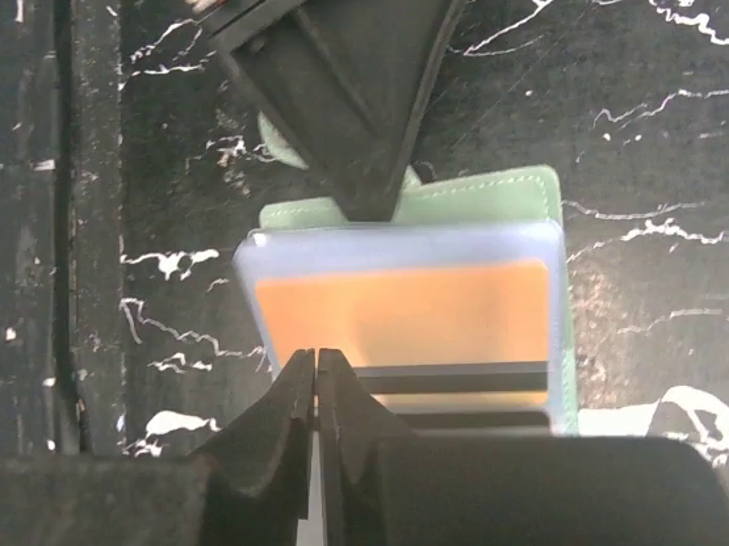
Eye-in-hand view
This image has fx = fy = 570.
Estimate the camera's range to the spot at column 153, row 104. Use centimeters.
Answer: Depth: 23.2 cm.
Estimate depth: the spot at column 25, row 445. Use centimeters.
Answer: I'd estimate 23.7 cm.
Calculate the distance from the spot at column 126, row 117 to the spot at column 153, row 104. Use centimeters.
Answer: Somewhere around 1.3 cm.
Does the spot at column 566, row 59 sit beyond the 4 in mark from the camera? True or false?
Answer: true
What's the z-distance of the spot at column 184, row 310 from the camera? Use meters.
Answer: The depth is 0.221 m.
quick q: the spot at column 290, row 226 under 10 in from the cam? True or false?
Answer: true
